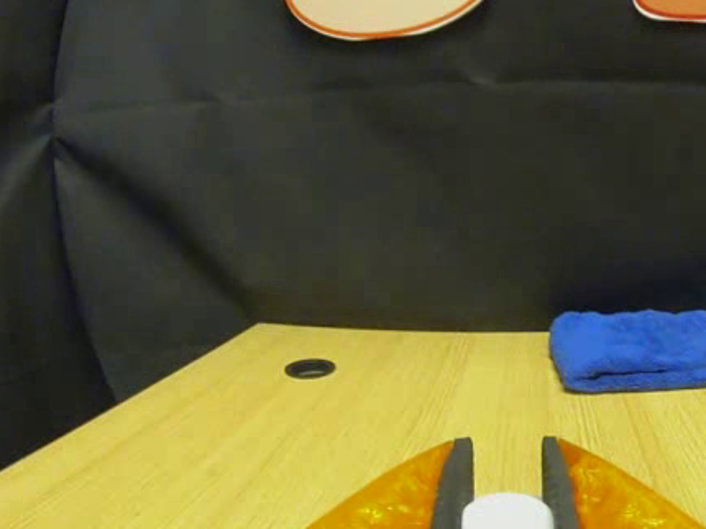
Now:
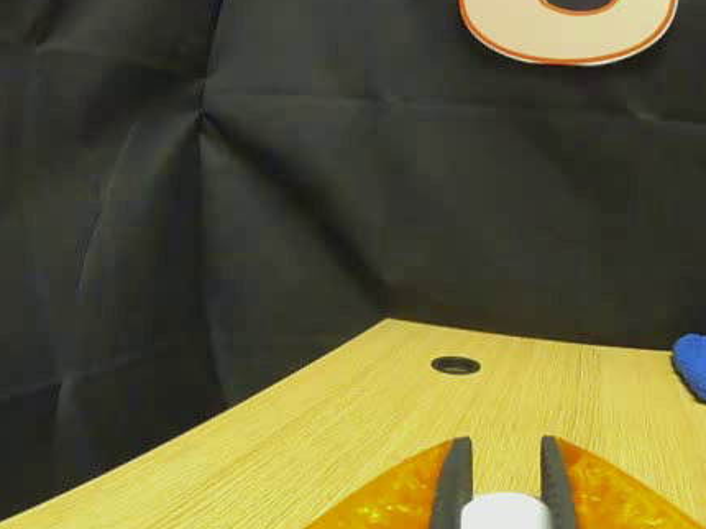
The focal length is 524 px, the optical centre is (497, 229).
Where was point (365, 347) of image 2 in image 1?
[224, 356]
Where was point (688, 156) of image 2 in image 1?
[532, 120]
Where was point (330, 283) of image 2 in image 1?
[196, 293]
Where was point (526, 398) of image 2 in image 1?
[374, 399]
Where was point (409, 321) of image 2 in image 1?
[280, 324]
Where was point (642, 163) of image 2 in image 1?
[482, 133]
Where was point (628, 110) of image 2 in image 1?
[465, 78]
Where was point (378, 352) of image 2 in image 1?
[235, 361]
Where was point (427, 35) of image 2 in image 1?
[260, 27]
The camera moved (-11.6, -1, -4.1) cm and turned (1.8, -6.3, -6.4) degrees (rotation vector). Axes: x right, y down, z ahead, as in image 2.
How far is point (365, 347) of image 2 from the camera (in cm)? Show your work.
In image 1: (224, 356)
Lens distortion: too large to triangulate
Estimated depth ≈ 62.5 cm
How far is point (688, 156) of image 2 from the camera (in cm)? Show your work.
In image 1: (532, 120)
Lens distortion: too large to triangulate
Estimated depth ≈ 59.8 cm
